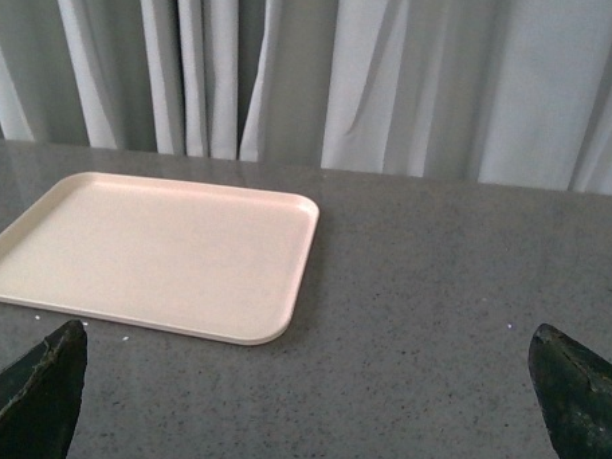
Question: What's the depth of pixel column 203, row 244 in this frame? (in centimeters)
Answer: 53.4 centimeters

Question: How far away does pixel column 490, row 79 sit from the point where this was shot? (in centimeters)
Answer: 60.3 centimeters

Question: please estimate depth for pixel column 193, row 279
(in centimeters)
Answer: 48.7 centimeters

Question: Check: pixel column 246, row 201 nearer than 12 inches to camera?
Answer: no

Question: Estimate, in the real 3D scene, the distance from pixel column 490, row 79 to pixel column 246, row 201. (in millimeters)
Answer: 303 millimeters

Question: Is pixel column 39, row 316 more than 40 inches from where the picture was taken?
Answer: no

